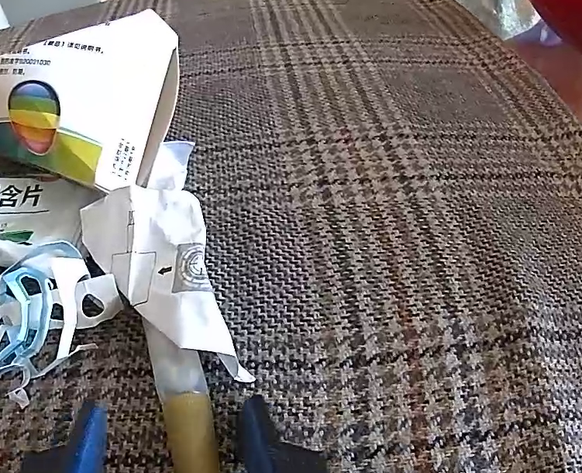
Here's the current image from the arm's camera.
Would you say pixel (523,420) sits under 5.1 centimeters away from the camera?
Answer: no
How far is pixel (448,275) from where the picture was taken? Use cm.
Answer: 15.7 centimeters
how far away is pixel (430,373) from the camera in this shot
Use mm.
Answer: 132 millimeters
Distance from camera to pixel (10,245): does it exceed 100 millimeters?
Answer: yes
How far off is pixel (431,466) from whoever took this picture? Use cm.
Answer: 11.3 centimeters
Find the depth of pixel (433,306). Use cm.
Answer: 14.8 centimeters
